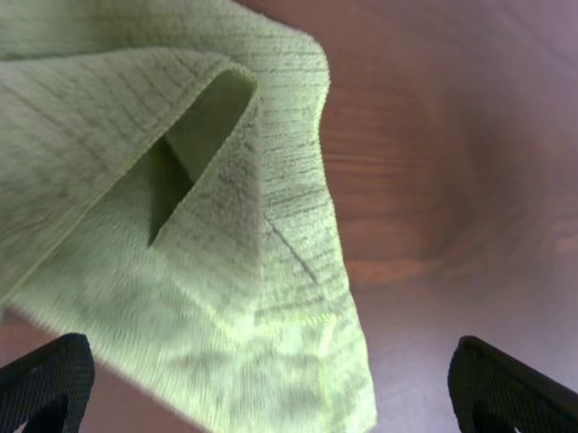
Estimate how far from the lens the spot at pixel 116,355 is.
16.0cm
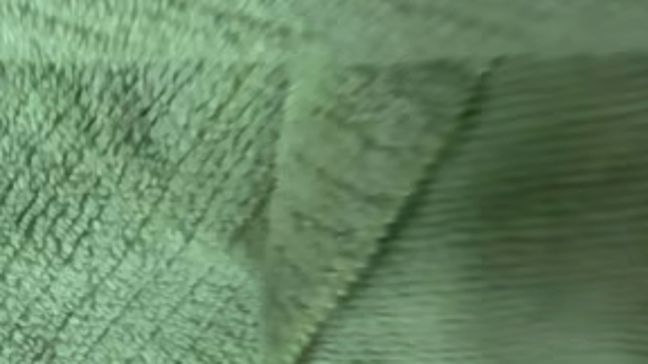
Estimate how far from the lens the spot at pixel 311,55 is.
9.8cm
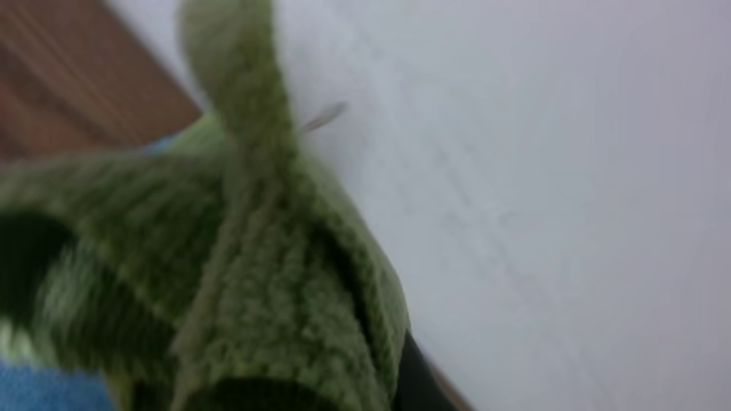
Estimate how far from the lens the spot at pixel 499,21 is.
22.5cm
